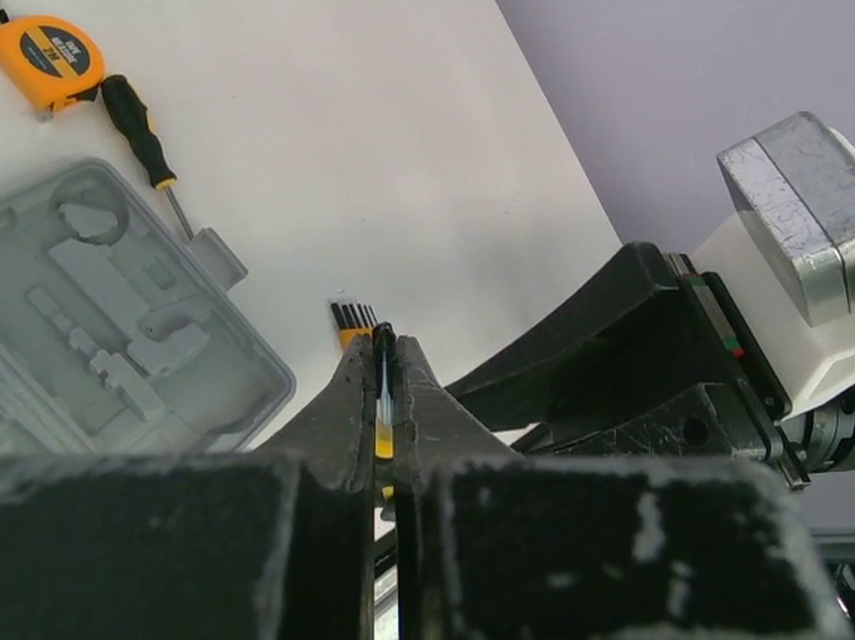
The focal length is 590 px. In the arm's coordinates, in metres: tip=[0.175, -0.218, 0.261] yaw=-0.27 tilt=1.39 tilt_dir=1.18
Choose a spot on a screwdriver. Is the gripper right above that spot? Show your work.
Screwdriver: pixel (125, 107)
Going straight down, the gripper lands at: (386, 353)
Gap right in the image: about -0.059 m
Gap up in the image: about 0.232 m
Image right, in the arm's axes = (cos(yaw), sin(yaw)) = (cos(-0.27), sin(-0.27)) = (0.964, -0.267)
Image up, in the arm's axes = (-sin(yaw), cos(yaw)) = (0.267, 0.964)
Move = gap right * image right + gap up * image up = -0.059 * (0.964, -0.267) + 0.232 * (0.267, 0.964) = (0.005, 0.239) m
New position = tip + move = (0.175, -0.218) + (0.005, 0.239) = (0.180, 0.021) m
Length of the move = sqrt(0.005^2 + 0.239^2) = 0.239 m
Lined up (within 0.02 m)? 0.239 >= 0.02, so no
